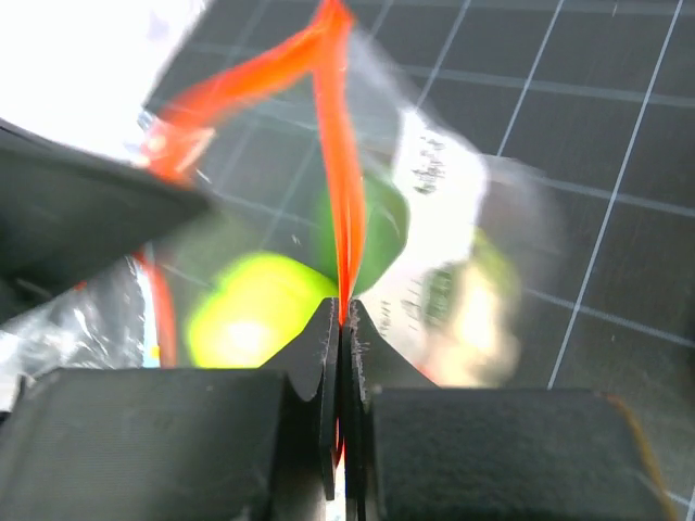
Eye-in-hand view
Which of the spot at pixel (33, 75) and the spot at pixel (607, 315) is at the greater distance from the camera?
The spot at pixel (33, 75).
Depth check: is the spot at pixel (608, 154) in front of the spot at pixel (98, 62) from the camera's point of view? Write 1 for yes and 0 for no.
1
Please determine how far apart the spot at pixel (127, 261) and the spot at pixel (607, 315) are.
About 34.8 cm.
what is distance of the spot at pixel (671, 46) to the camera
About 40.3 cm.
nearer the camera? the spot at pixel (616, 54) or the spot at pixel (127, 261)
The spot at pixel (127, 261).
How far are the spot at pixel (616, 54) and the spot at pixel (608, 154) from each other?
About 11.6 cm.
